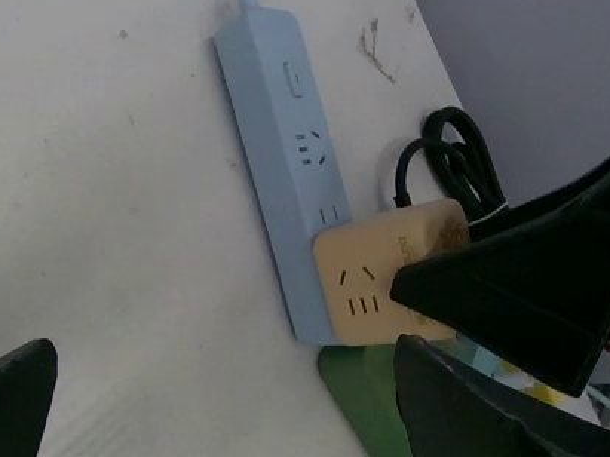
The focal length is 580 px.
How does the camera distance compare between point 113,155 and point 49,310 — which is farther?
point 113,155

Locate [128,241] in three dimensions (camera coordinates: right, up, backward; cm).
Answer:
(-7.7, -0.6, -24.6)

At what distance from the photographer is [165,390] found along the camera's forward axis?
0.803 ft

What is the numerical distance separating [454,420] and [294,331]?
20.2 cm

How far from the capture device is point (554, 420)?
93mm

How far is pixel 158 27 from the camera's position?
0.28m

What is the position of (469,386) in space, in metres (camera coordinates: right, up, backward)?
(0.030, -0.029, -0.107)

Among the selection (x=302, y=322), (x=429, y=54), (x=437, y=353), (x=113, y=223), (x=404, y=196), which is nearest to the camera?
(x=437, y=353)

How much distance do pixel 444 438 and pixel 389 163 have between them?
30.7cm

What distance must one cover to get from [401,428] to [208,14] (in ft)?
0.80

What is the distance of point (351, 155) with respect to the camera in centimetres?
37.6

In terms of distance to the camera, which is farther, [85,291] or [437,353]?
[85,291]

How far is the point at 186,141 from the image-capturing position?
280 millimetres

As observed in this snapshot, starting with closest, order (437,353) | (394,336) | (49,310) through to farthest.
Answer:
(437,353) < (49,310) < (394,336)

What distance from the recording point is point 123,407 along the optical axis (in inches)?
9.02

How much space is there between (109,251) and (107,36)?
9.9 centimetres

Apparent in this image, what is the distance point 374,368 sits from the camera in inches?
11.87

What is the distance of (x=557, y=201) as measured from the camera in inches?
10.57

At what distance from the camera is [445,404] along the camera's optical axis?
11.2 centimetres

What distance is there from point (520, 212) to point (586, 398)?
0.39m

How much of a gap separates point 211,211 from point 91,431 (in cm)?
11.6

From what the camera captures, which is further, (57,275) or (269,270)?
(269,270)

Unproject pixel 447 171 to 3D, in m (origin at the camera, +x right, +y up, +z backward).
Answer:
(0.104, 0.042, -0.439)
